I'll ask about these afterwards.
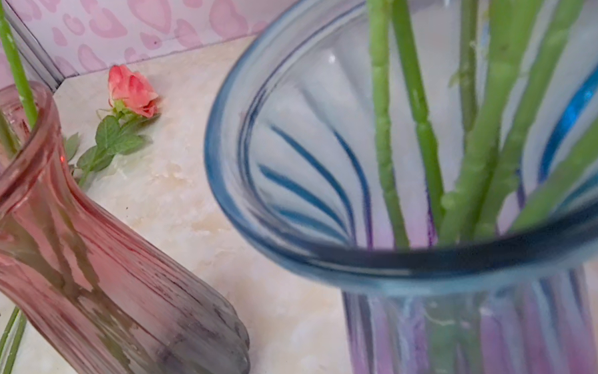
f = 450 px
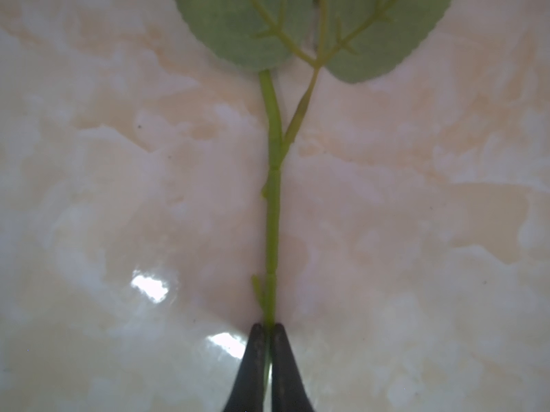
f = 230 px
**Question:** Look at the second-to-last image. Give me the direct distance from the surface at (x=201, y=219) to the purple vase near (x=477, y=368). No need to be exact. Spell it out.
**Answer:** thirty-three centimetres

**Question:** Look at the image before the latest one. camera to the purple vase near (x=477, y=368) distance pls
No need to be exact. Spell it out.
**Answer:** thirteen centimetres

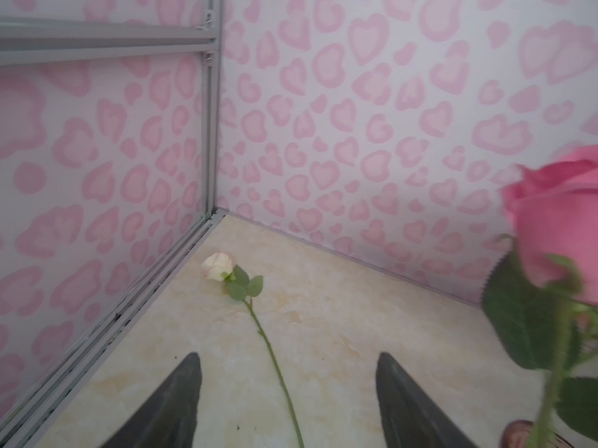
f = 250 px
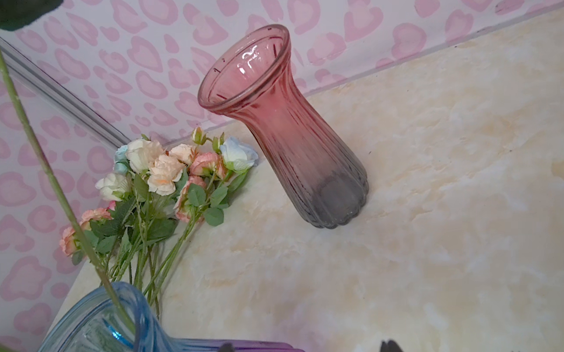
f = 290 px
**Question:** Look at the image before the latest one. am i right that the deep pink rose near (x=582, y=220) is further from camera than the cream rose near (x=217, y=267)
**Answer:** no

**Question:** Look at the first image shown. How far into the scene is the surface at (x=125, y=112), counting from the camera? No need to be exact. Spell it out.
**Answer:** fifty-seven centimetres

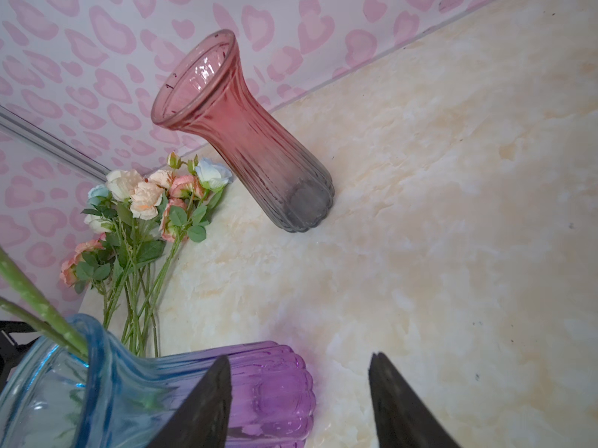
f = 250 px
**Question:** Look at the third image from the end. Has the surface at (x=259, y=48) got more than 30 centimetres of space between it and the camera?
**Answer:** yes

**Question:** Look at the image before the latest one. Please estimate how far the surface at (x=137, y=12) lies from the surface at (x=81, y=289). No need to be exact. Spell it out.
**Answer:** fifty-three centimetres

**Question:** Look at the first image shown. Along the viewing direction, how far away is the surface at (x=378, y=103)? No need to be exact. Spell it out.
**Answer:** thirteen centimetres

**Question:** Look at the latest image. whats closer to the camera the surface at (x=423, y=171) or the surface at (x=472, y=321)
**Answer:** the surface at (x=472, y=321)

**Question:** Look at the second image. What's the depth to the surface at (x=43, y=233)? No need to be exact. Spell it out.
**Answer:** eight centimetres

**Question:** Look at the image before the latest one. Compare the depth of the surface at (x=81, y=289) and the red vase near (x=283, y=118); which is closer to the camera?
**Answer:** the red vase near (x=283, y=118)

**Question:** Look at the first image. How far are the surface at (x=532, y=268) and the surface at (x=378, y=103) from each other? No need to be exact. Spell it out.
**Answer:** seven centimetres

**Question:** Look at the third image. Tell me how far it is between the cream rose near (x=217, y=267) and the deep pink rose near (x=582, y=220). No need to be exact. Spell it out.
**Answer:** fifty-one centimetres

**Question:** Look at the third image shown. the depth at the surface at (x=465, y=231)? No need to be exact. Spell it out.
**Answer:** sixty-two centimetres

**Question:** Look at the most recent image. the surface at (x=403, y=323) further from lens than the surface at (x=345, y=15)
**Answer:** no

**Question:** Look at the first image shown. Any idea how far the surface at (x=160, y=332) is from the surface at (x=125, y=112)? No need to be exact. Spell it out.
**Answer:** forty centimetres

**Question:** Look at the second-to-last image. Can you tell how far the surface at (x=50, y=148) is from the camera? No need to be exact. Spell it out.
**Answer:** seventy-seven centimetres

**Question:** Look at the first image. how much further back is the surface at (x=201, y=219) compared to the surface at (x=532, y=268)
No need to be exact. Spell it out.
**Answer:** thirty-six centimetres

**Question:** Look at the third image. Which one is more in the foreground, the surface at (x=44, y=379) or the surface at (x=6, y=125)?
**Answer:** the surface at (x=6, y=125)

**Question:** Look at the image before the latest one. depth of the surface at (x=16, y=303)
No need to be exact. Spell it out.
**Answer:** sixty-seven centimetres

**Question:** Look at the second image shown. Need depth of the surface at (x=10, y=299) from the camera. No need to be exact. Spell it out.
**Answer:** nine centimetres

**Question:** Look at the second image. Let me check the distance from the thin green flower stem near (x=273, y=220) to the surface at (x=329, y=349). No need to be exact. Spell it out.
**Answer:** six centimetres

